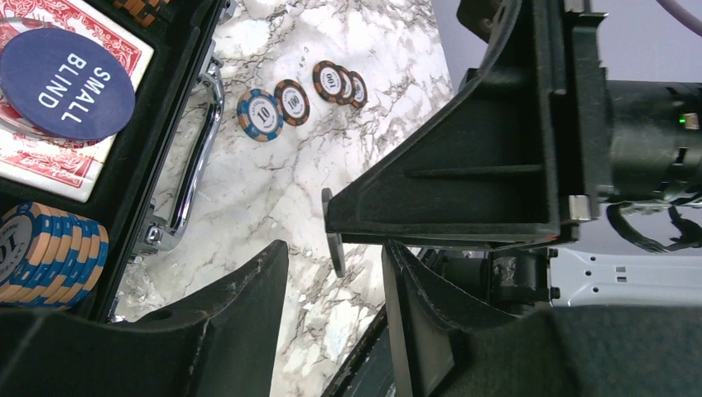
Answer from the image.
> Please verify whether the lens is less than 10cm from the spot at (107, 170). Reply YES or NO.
NO
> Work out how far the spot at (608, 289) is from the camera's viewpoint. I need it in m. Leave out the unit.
0.380
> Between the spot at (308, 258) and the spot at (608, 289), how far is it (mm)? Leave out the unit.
323
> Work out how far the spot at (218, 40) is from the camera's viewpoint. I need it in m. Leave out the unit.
0.256
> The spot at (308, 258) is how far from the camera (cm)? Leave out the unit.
31.1
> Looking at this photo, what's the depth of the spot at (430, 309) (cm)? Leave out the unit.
7.7
